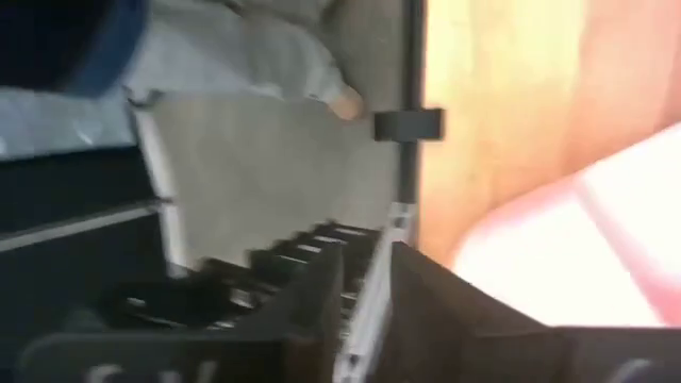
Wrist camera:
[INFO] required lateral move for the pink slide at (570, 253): Right
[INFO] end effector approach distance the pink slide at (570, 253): 11.6 cm
